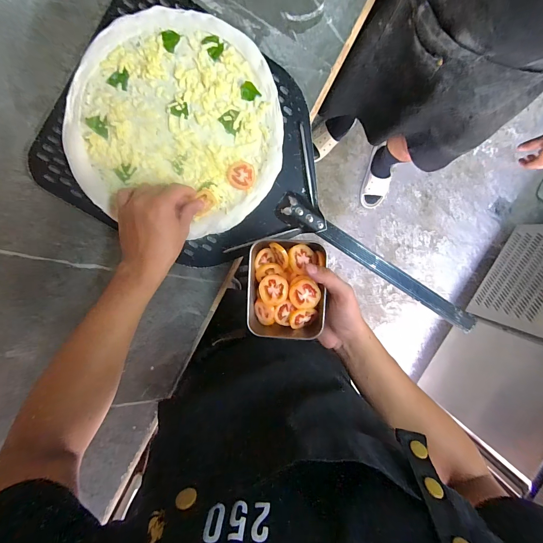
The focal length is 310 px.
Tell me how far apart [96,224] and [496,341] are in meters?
1.674

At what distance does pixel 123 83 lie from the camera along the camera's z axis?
45.4 centimetres

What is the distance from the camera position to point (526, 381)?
131.3 centimetres

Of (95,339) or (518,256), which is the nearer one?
(95,339)

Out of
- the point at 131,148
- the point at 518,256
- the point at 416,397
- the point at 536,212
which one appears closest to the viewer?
the point at 416,397

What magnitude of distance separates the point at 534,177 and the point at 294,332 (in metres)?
1.743

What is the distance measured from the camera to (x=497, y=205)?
1557 millimetres

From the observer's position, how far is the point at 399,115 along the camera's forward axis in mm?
690

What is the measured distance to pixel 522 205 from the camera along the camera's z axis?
155.5cm

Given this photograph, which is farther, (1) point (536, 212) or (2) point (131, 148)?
(1) point (536, 212)

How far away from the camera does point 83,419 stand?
1.173 feet

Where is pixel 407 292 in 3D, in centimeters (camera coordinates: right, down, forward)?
(23.7, 3.6, 53.2)

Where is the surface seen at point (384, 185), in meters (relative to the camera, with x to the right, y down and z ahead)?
(0.543, -0.413, 1.459)

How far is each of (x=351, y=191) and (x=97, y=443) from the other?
135.5 centimetres

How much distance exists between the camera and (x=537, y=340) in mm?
1209

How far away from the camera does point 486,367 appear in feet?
4.875

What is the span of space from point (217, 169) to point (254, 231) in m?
0.114

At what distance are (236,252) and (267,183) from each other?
12.5 cm

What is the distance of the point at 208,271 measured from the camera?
51.7cm

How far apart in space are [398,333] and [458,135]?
113.5cm

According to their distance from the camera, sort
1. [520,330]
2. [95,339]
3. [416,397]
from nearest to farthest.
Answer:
[95,339] → [416,397] → [520,330]

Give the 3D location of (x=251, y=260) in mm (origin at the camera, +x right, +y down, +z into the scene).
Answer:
(-28, -16, 421)

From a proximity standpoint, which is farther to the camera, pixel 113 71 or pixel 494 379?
pixel 494 379
